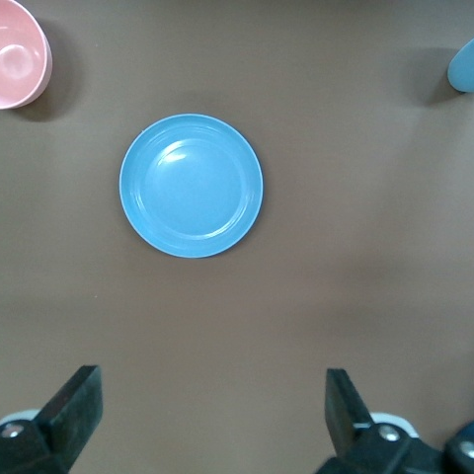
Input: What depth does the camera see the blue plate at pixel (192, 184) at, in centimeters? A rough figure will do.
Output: I'd estimate 55 centimeters.
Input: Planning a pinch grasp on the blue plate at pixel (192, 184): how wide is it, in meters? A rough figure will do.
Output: Roughly 0.20 meters.
